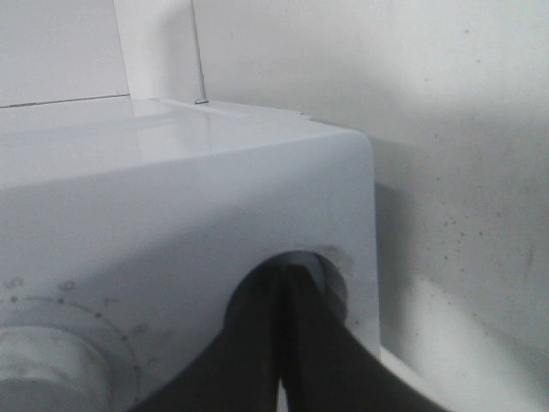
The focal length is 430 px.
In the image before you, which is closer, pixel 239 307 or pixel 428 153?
pixel 239 307

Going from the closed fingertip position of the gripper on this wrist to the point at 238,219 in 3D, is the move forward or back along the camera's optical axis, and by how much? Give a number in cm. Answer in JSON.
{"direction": "back", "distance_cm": 1.8}

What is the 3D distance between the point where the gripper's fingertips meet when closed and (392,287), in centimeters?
4.8

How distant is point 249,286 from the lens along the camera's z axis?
4.13 inches

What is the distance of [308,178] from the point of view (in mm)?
107

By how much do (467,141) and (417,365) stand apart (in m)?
0.078

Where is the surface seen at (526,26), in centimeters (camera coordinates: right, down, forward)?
(5.1, -3.3, 8.7)

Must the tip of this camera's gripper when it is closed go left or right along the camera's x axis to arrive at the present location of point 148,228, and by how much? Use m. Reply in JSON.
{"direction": "left", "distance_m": 0.028}

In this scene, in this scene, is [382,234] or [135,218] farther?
[382,234]

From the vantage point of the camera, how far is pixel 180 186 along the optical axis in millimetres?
95

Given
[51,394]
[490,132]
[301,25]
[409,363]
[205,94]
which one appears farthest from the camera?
[205,94]

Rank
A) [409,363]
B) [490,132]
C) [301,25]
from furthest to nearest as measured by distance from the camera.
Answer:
[301,25]
[409,363]
[490,132]

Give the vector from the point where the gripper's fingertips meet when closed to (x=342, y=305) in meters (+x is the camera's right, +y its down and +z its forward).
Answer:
(0.019, 0.001, -0.001)

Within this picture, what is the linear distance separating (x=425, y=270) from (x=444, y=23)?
6.9cm

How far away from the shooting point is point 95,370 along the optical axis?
3.46 inches

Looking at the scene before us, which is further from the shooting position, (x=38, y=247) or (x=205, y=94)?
(x=205, y=94)

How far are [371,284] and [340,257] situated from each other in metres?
0.015

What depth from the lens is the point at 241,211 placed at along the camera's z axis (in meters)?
0.102

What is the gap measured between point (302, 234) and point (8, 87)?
0.821m

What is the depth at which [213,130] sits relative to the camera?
13.8 cm

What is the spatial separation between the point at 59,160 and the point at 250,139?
0.153 feet

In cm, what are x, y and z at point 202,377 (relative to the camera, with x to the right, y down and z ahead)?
(-1.1, 3.0, 6.8)

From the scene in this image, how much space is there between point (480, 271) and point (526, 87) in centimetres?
4.6

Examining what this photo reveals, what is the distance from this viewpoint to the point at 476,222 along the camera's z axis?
0.108 metres

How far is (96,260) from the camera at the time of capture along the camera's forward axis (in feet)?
0.300

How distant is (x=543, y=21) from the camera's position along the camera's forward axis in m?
0.084

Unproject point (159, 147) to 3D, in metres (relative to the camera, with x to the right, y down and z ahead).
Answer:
(-0.030, -0.011, 0.112)
